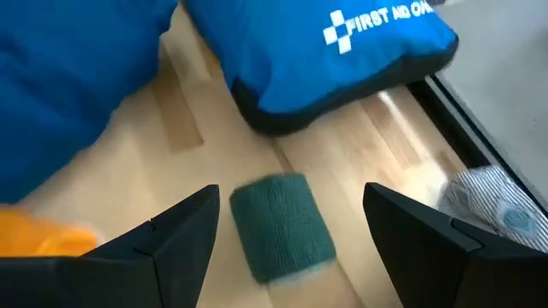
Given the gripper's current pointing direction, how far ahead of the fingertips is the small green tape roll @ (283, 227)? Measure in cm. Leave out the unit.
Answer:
2.3
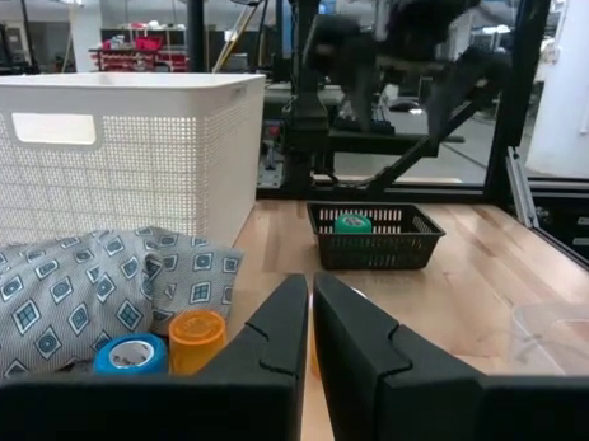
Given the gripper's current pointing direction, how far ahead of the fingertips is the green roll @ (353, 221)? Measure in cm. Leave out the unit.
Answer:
39.3
